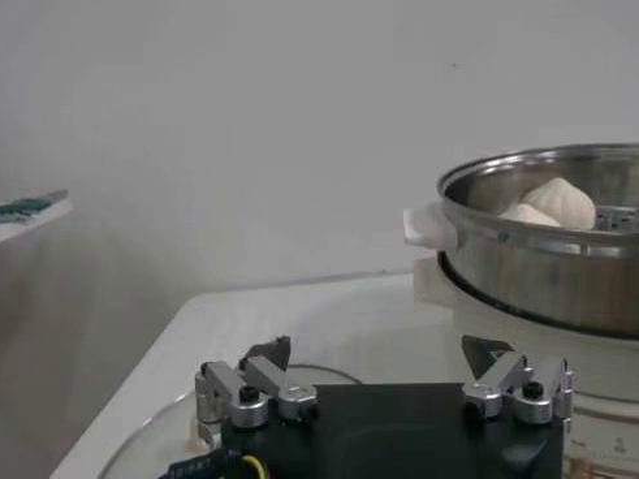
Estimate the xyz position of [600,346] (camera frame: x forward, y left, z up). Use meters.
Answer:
(0.264, -0.185, -0.071)

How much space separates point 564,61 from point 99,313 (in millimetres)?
875

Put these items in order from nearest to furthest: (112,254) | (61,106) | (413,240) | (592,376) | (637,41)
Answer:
(592,376), (413,240), (637,41), (61,106), (112,254)

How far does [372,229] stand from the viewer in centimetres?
70.5

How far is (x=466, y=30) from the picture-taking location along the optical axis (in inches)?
23.01

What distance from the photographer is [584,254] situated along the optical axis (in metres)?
0.250

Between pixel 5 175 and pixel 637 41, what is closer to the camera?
pixel 637 41

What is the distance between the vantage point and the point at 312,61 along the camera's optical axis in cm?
62.1

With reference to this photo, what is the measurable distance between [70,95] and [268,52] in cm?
30.8

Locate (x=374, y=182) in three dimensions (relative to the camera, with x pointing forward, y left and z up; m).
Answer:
(0.677, -0.088, 0.090)

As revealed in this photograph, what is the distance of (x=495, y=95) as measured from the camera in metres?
0.611

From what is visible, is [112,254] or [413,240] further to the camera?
[112,254]

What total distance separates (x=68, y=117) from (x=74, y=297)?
0.317 m

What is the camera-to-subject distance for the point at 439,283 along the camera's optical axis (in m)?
0.382

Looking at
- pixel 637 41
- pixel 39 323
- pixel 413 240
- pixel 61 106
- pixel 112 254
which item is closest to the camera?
pixel 413 240

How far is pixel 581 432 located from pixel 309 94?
21.11 inches

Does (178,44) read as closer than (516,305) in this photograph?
No

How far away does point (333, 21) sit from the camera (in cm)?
59.9

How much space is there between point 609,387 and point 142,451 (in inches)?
16.79

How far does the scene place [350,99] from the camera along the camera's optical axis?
2.081ft

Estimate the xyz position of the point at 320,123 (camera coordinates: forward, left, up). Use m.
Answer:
(0.651, -0.003, 0.176)

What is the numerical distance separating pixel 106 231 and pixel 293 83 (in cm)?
40.2

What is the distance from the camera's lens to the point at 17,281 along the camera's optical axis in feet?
2.620
